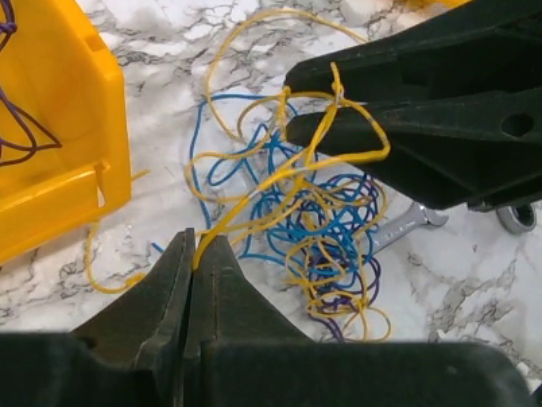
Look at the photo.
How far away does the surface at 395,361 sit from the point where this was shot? 1.3 inches.
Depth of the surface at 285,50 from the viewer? 14.6 inches.
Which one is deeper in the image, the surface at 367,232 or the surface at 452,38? The surface at 367,232.
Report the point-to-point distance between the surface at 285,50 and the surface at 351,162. 7.2 inches.
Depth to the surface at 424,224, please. 15.3 inches.
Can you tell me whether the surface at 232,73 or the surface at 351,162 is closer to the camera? The surface at 351,162.
